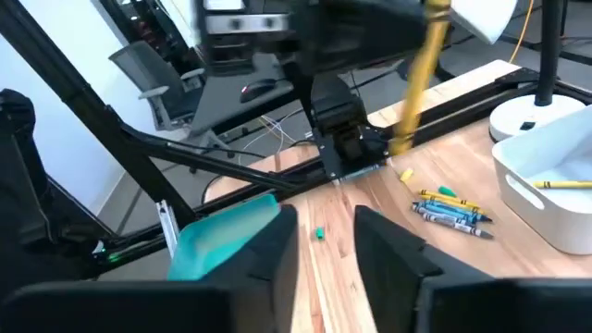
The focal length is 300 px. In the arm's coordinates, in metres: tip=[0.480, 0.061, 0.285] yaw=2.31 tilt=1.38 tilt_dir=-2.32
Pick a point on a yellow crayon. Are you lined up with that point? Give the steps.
Yellow crayon: at (561, 183)
Where the gripper would land if lowered straight down: below the picture
Error right in the picture ≈ 0.246 m
Error up in the picture ≈ 0.232 m
Picture right, in the arm's axes = (cos(yaw), sin(yaw)) = (cos(2.31), sin(2.31)) = (-0.674, 0.739)
Picture up, in the arm's axes = (-sin(yaw), cos(yaw)) = (-0.739, -0.674)
Move = error right · picture right + error up · picture up = 0.246 · (-0.674, 0.739) + 0.232 · (-0.739, -0.674) = (-0.337, 0.025) m
Goal = tip + move = (0.480, 0.061) + (-0.337, 0.025) = (0.143, 0.086) m
Distance to move = √((-0.337)² + 0.025²) = 0.338 m
Lined up (within 0.02 m)? 0.338 ≥ 0.02, so no
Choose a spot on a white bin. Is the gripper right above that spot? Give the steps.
White bin: at (546, 154)
Where the gripper would land if lowered straight down: below the picture
Error right in the picture ≈ 0.247 m
Error up in the picture ≈ 0.267 m
Picture right, in the arm's axes = (cos(yaw), sin(yaw)) = (cos(2.31), sin(2.31)) = (-0.674, 0.739)
Picture up, in the arm's axes = (-sin(yaw), cos(yaw)) = (-0.739, -0.674)
Move = error right · picture right + error up · picture up = 0.247 · (-0.674, 0.739) + 0.267 · (-0.739, -0.674) = (-0.364, 0.003) m
Goal = tip + move = (0.480, 0.061) + (-0.364, 0.003) = (0.116, 0.064) m
Distance to move = √((-0.364)² + 0.003²) = 0.364 m
Lined up (within 0.02 m)? 0.364 ≥ 0.02, so no
